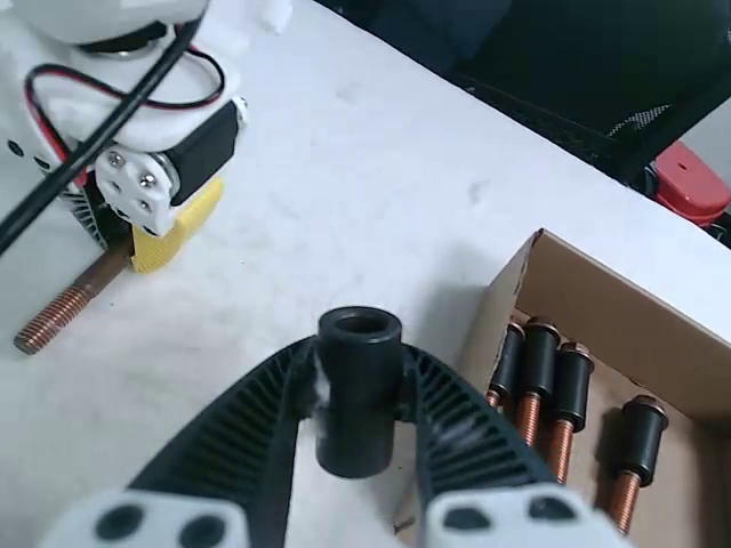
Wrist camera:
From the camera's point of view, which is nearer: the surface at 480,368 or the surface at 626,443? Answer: Of the two, the surface at 480,368 and the surface at 626,443, the one nearest the camera is the surface at 480,368.
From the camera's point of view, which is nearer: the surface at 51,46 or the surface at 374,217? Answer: Of the two, the surface at 51,46 and the surface at 374,217, the one nearest the camera is the surface at 51,46.
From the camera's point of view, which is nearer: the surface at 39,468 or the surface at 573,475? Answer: Of the two, the surface at 39,468 and the surface at 573,475, the one nearest the camera is the surface at 39,468.
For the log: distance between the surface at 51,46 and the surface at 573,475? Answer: The estimated distance from the surface at 573,475 to the surface at 51,46 is 250 mm.
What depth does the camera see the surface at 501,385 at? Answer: Measured from the camera, the surface at 501,385 is 226 mm away.
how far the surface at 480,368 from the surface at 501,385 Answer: As the crow flies, the surface at 480,368 to the surface at 501,385 is 27 mm.
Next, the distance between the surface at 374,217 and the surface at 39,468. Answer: From the surface at 374,217 to the surface at 39,468 it is 192 mm.
